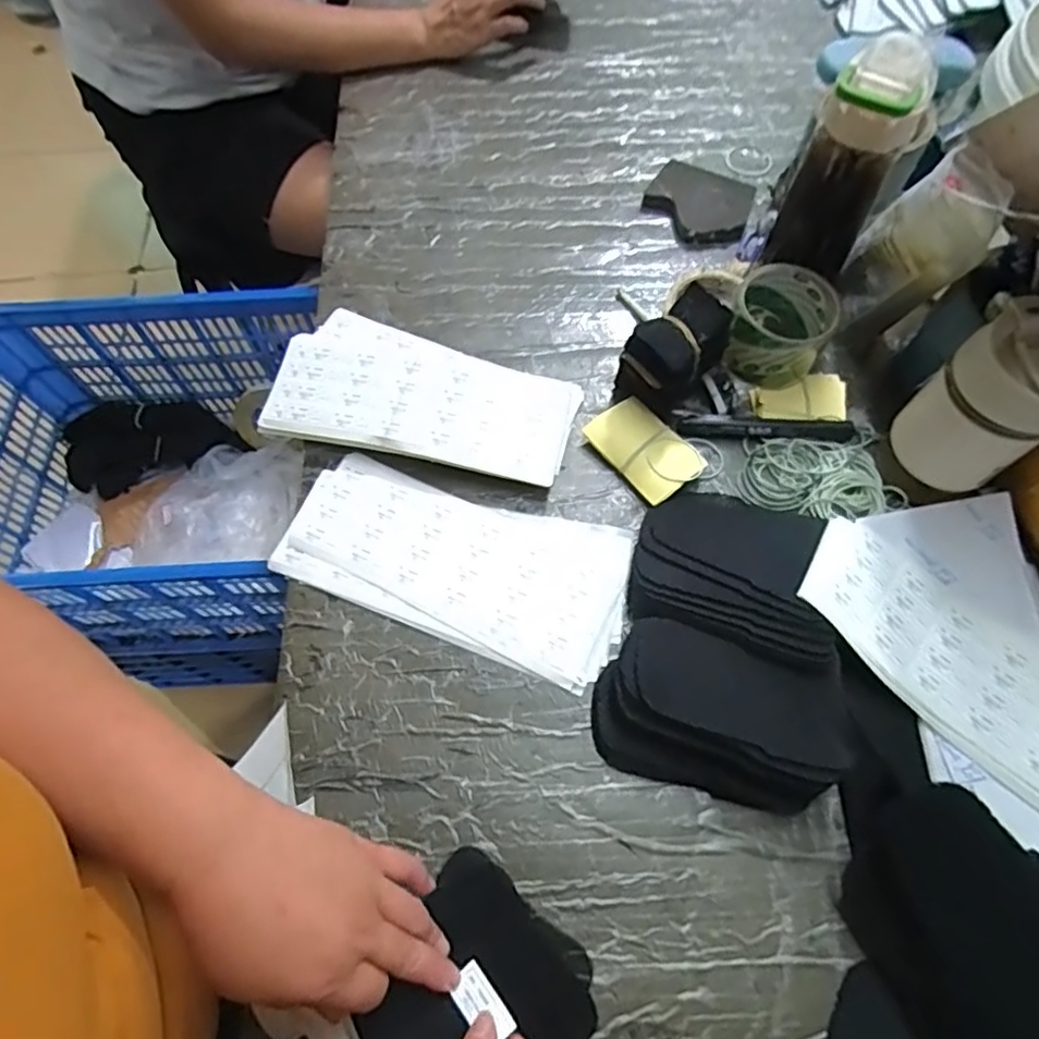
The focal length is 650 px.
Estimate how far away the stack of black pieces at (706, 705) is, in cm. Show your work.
Edge pixels: (598, 678), (853, 761)
Physical size: about 18.7 cm
Size in pixels = sqrt((853 - 598)^2 + (761 - 678)^2) = 268 px
Depth = focal length * physical size / size in pixels = 650 * 18.7 / 268 = 45.4 cm
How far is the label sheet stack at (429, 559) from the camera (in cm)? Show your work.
Edge pixels: (305, 498), (621, 626)
Physical size: about 27.6 cm
Size in pixels = sqrt((621 - 305)^2 + (626 - 498)^2) = 341 px
Depth = focal length * physical size / size in pixels = 650 * 27.6 / 341 = 52.6 cm
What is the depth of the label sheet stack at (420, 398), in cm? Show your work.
Edge pixels: (280, 367), (572, 425)
Physical size: about 26.4 cm
Size in pixels = sqrt((572 - 280)^2 + (425 - 367)^2) = 298 px
Depth = focal length * physical size / size in pixels = 650 * 26.4 / 298 = 57.6 cm
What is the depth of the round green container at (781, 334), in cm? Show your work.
Edge pixels: (781, 263), (781, 388)
Physical size: about 10.9 cm
Size in pixels = 388 - 263 = 125 px
Depth = focal length * physical size / size in pixels = 650 * 10.9 / 125 = 56.7 cm
